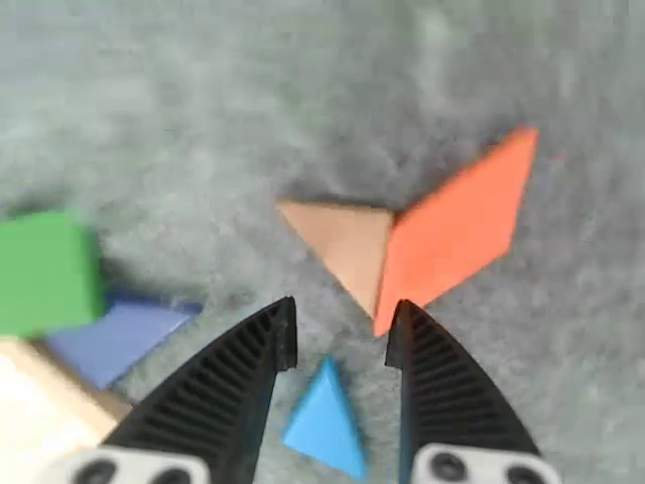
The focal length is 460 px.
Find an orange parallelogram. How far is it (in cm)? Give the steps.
Pixel: (459, 227)
Edges: (428, 195), (481, 268)
Apparent size = √((481 - 428)² + (268 - 195)²) = 90 px
Actual size ≈ 2.8 cm
Depth = focal length × actual size / apparent size = 460 × 2.8 / 90 = 14.3 cm
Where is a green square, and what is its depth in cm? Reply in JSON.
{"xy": [45, 273], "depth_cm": 14.5}
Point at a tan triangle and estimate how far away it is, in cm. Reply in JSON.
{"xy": [343, 243], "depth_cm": 14.3}
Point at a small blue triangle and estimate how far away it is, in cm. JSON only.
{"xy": [325, 417], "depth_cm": 15.6}
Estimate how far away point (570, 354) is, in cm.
14.8
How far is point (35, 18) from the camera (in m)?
0.14
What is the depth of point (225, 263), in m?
0.15
